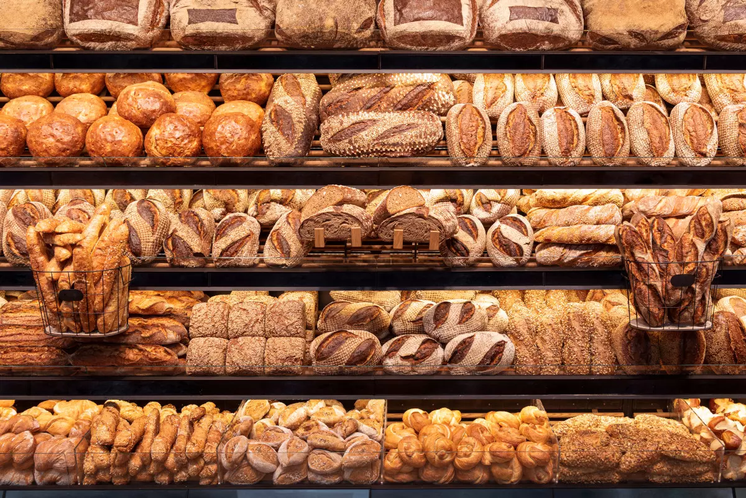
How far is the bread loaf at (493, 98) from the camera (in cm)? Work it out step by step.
Opposite edges: (493, 73), (493, 118)
Actual span ~ 22.9 cm
Span in the image = 118 - 73 = 45 px
Focal length ~ 620 px
Depth = focal length * actual span / span in the image = 620 * 22.9 / 45 = 315.5 cm
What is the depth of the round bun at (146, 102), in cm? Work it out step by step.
Opposite edges: (116, 104), (175, 104)
Actual span ~ 28.7 cm
Span in the image = 175 - 116 = 59 px
Depth = focal length * actual span / span in the image = 620 * 28.7 / 59 = 301.6 cm
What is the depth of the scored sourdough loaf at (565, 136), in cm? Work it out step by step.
Opposite edges: (562, 106), (562, 166)
Actual span ~ 27.9 cm
Span in the image = 166 - 106 = 60 px
Depth = focal length * actual span / span in the image = 620 * 27.9 / 60 = 288.3 cm
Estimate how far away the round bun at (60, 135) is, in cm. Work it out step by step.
Opposite edges: (26, 139), (85, 139)
Actual span ~ 27.2 cm
Span in the image = 85 - 26 = 59 px
Depth = focal length * actual span / span in the image = 620 * 27.2 / 59 = 285.8 cm
